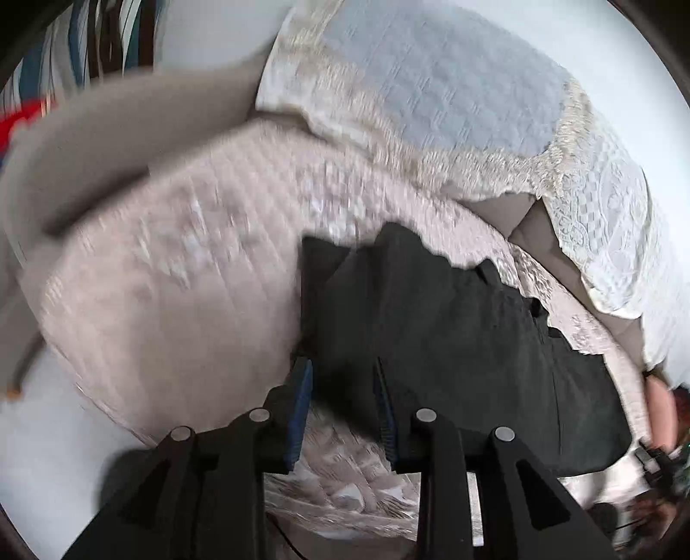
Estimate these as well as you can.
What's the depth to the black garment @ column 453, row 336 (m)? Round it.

0.22 m

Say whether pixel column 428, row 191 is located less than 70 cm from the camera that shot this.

yes

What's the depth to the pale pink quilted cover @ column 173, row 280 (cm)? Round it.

18 cm

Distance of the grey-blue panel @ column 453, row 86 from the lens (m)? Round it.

0.37 m

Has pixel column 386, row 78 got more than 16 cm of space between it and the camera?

yes

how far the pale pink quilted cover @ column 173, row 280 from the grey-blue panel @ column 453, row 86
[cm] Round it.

57 cm

